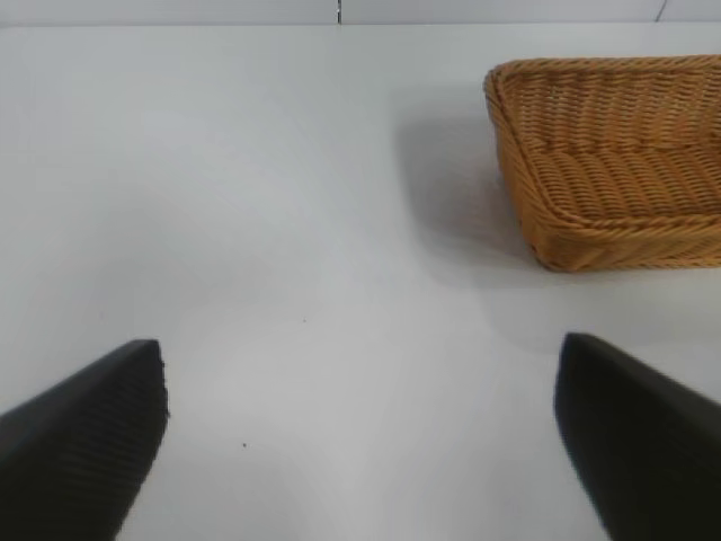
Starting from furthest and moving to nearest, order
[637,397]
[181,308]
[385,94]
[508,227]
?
[385,94] → [508,227] → [181,308] → [637,397]

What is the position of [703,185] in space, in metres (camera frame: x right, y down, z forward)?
(0.294, -0.061, 0.513)

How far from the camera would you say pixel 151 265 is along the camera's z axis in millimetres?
449

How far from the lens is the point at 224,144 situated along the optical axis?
535mm

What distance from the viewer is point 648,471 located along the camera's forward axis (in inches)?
3.59

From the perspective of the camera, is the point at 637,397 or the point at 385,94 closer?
the point at 637,397

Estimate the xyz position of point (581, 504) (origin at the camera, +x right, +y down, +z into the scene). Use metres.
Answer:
(0.130, 0.151, 0.356)

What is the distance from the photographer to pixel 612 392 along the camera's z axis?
0.102 m

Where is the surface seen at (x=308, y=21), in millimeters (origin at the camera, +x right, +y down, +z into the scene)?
(-67, -265, 663)

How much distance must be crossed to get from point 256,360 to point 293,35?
40.1 cm

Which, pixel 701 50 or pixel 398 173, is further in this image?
pixel 701 50

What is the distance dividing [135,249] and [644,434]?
0.430 metres

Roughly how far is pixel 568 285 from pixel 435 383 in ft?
0.461

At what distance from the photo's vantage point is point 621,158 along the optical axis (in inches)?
20.99

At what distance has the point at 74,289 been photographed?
43.2cm

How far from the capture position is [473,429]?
0.382m

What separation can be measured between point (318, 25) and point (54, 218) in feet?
1.178

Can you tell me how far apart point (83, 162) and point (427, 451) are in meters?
0.379

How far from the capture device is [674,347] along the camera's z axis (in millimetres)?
428

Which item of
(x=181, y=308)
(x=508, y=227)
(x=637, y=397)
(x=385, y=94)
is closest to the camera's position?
(x=637, y=397)

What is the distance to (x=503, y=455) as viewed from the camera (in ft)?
1.220

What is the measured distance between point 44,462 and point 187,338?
343mm

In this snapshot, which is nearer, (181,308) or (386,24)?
(181,308)
